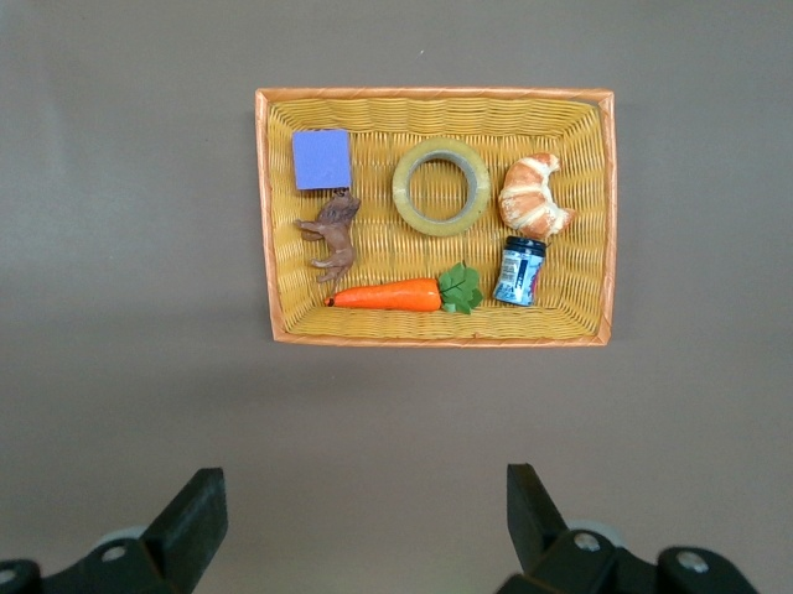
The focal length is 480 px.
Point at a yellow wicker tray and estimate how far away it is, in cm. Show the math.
Position in the image: (281, 249)
Edge pixels: (263, 217), (615, 217)
Span in the image = 615 − 263 = 352 px
Real span ≈ 39.2 cm
Distance from the camera = focal length × real span / span in the image = 480 × 39.2 / 352 = 53.5 cm
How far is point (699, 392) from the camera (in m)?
0.623
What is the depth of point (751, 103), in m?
0.574
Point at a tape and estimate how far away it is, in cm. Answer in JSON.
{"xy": [441, 186], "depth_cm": 58.9}
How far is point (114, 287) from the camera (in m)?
0.610
